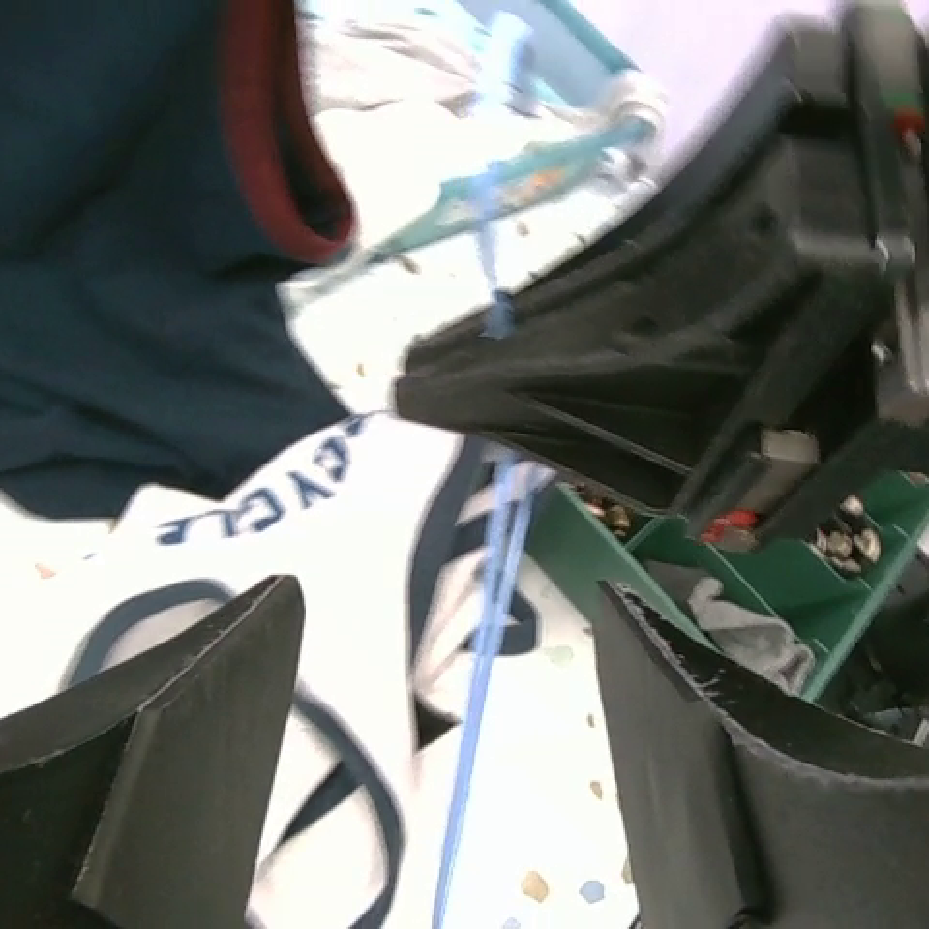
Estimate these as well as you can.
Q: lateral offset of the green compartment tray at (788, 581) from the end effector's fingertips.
19.6 cm to the right

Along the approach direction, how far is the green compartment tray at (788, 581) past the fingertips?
17.8 cm

